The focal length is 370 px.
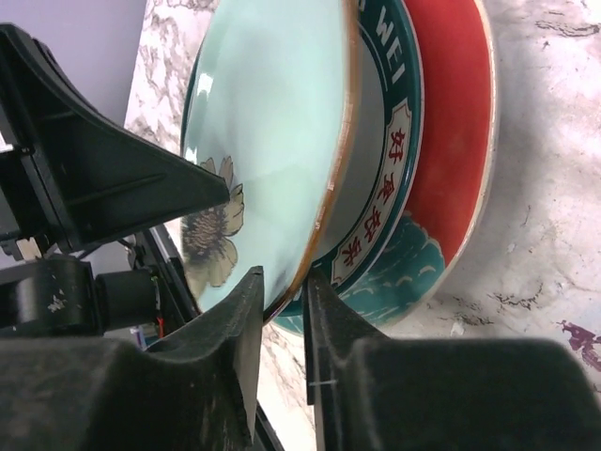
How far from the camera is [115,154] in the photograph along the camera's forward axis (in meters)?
0.180

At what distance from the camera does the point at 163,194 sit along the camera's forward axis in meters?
0.196

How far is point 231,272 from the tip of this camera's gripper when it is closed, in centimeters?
6.3

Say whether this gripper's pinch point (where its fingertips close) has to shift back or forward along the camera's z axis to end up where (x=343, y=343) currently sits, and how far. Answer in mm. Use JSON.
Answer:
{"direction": "back", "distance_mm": 75}

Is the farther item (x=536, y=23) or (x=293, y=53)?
(x=293, y=53)

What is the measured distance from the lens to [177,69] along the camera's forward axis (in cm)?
37.6

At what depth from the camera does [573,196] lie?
0.133m

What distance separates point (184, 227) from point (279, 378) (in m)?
0.130

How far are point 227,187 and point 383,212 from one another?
11.0 centimetres

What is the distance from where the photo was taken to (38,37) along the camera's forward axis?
1.465 feet

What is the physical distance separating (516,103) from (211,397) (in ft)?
0.505

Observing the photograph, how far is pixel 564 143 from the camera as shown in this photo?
135 millimetres

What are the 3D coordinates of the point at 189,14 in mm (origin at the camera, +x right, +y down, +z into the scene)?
(-111, -207, 352)

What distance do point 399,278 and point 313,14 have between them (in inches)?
4.60

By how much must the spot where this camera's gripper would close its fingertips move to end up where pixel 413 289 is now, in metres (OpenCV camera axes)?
(0.052, 0.007, 0.006)

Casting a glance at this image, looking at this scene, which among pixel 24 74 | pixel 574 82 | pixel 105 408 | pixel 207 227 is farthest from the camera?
pixel 207 227

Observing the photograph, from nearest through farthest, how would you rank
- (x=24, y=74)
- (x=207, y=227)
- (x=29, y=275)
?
(x=24, y=74), (x=207, y=227), (x=29, y=275)

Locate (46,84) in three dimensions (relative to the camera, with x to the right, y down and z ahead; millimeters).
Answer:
(-110, -62, 156)

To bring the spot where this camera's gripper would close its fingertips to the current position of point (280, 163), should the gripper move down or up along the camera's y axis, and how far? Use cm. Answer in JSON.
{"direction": "up", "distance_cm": 5.1}

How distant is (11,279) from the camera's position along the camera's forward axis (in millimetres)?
320

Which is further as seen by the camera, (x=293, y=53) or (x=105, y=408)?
(x=293, y=53)

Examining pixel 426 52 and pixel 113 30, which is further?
pixel 113 30

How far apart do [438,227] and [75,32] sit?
52.9cm

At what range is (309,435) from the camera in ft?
0.818

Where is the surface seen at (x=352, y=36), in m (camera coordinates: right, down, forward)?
(0.016, -0.063, 0.119)

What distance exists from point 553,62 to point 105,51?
21.19 inches

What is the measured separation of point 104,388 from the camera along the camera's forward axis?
34 mm
